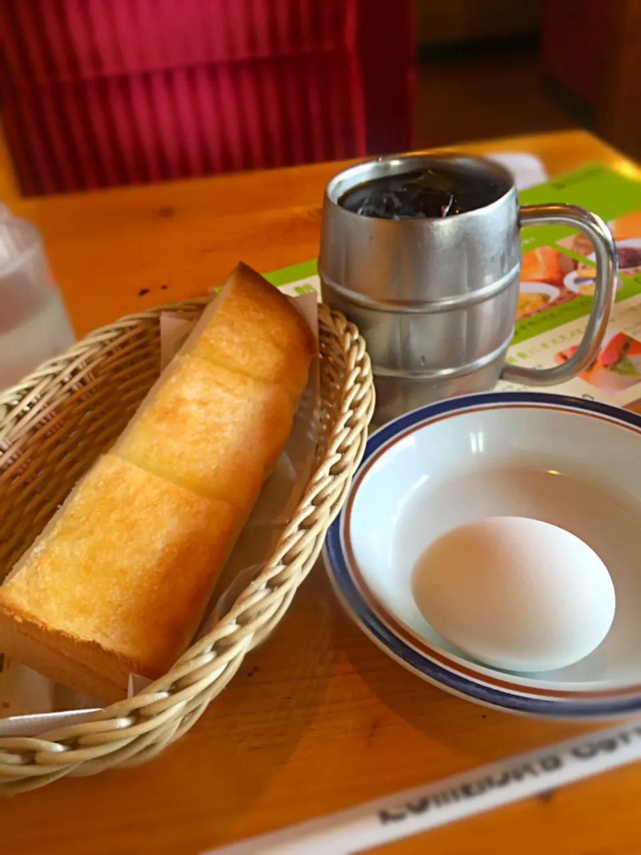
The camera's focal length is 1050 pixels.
The longest measurement of the mug rim at (418, 158) is around 7.2 cm.
Of the mug rim at (418, 158) and the white egg shell, the camera is farther from the mug rim.
The real-world length of the silver mug handle comes to approximately 6.5 cm.
Going straight from the mug rim at (418, 158) to the white egg shell at (515, 593) covers 18.4 cm.
The physical width of the thick slice of toast at (211, 431) comes out to 5.8 cm.
